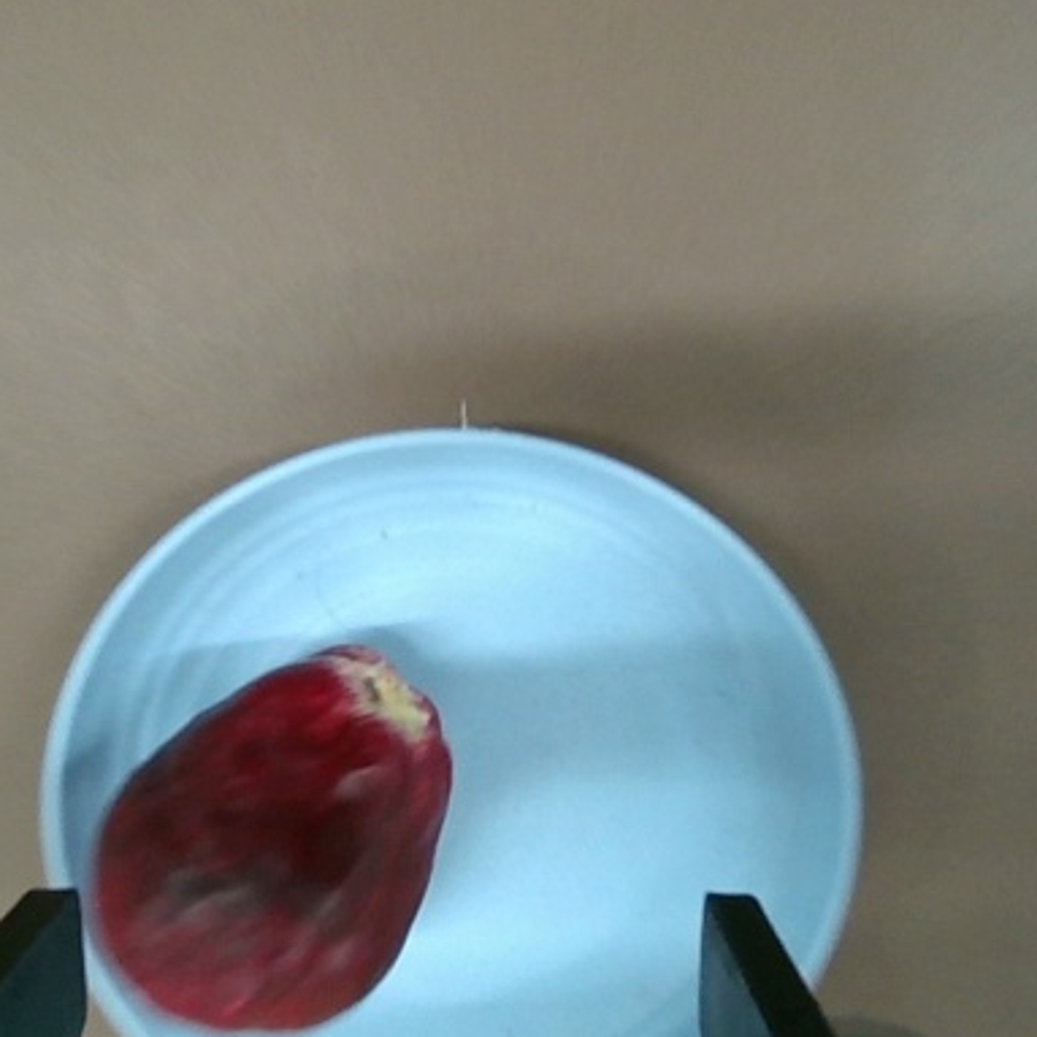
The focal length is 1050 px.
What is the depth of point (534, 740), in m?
0.271
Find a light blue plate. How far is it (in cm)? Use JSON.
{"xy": [670, 710], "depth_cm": 26.8}
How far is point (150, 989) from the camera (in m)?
0.209
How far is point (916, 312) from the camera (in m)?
0.261
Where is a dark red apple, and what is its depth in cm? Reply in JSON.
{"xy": [274, 843], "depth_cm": 20.2}
